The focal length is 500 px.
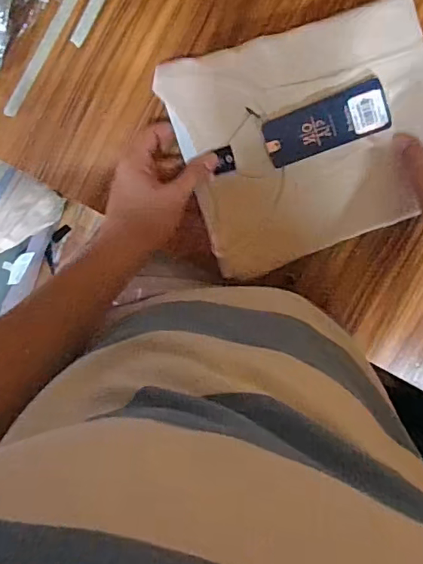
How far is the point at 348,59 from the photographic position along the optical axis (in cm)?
45.2

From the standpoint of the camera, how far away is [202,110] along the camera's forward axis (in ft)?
1.52

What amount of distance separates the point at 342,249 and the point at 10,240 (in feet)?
1.93

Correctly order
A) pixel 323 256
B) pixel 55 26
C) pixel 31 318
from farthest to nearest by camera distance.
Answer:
1. pixel 323 256
2. pixel 55 26
3. pixel 31 318

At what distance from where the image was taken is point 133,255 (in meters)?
0.44

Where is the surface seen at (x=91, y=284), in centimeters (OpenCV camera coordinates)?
(-10.1, 0.1, 42.5)

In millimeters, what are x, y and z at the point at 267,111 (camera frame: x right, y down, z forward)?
(53, -163, 460)

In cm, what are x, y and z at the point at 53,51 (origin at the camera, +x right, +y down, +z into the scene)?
(-15.6, -22.8, 46.5)

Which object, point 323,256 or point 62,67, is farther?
point 323,256

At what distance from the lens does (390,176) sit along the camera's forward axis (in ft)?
1.59

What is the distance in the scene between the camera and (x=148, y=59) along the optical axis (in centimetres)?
47.3

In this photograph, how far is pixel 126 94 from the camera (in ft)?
1.58

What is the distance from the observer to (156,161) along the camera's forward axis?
47.1 cm

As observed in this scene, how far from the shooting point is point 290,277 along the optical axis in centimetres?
53.7

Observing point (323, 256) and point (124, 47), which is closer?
point (124, 47)

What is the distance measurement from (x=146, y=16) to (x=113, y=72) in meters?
0.06

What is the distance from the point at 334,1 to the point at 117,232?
1.015 feet

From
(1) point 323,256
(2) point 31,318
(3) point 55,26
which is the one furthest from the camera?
(1) point 323,256

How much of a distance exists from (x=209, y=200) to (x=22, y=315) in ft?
0.65

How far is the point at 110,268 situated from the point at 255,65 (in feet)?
0.76

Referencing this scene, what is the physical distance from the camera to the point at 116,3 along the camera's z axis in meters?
0.45

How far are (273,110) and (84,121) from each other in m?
0.19
